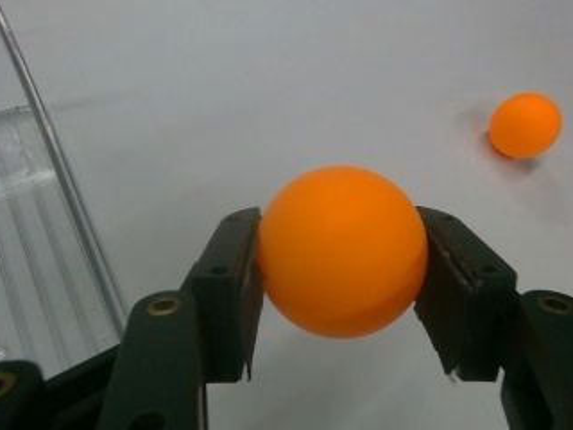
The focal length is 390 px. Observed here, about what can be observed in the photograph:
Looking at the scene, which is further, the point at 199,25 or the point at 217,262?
the point at 199,25

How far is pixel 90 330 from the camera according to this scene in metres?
0.16

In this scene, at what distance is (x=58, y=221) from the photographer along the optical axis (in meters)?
0.18

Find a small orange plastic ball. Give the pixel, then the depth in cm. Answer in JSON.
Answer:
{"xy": [342, 249], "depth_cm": 7.1}

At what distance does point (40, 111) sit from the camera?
0.21 meters

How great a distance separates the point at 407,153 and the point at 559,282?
0.11 meters

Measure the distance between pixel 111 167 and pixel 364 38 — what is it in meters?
0.20

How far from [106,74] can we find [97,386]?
0.21m

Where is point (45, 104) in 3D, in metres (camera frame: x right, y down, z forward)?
(-0.130, -0.059, 0.213)

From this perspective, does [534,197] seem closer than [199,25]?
Yes

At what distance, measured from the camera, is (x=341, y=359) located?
171 millimetres

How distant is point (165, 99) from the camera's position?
229 millimetres

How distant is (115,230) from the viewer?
0.606 feet

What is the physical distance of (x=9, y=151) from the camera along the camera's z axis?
0.639 ft

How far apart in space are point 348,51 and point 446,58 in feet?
0.27

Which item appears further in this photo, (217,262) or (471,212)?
(471,212)

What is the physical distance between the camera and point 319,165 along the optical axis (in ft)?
0.73

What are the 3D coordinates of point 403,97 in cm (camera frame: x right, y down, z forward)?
(8.1, -8.1, 26.4)
